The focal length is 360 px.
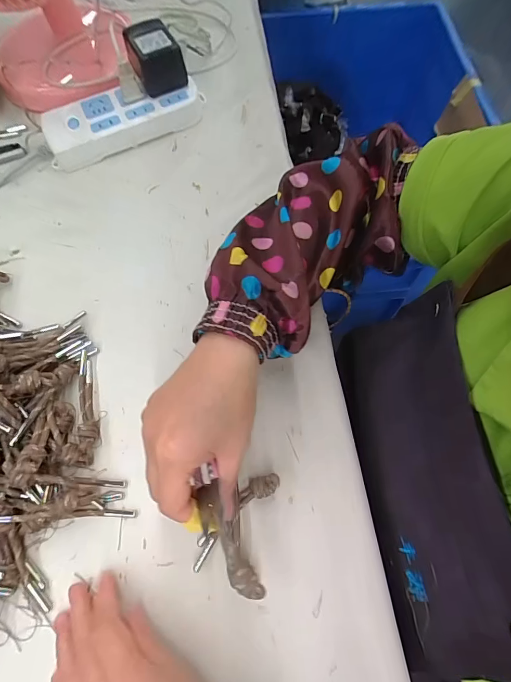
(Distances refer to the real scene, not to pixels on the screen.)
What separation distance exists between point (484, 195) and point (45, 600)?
0.424 meters

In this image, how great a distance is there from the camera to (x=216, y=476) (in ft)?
0.771

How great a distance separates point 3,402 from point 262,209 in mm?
268

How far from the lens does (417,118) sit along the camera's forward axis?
52.66 inches

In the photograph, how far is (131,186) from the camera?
41.0 cm

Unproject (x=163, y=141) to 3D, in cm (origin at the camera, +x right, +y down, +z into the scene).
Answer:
(-11.0, -23.8, 43.2)

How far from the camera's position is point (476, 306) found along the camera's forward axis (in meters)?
0.241

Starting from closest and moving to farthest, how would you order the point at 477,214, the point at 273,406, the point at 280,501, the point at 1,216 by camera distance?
the point at 477,214, the point at 280,501, the point at 273,406, the point at 1,216

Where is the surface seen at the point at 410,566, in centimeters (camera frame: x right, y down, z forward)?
(10.9, 15.8, 25.3)

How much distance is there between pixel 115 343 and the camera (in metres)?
0.346

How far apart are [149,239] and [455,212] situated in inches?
11.36

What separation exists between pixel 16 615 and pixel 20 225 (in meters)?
0.364

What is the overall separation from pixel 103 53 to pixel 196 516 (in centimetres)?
62.2

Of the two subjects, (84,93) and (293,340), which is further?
(84,93)

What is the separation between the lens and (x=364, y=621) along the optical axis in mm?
256

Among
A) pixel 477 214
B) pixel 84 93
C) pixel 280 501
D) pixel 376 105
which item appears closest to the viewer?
pixel 477 214

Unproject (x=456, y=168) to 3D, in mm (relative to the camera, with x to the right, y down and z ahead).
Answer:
(146, -125, 262)

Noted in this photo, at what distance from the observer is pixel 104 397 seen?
1.067 ft

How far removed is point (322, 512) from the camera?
11.08 inches

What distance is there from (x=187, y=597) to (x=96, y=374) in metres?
0.197

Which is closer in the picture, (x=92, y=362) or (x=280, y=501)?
(x=280, y=501)

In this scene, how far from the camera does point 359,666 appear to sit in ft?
0.814

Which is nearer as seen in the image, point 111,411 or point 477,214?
point 477,214
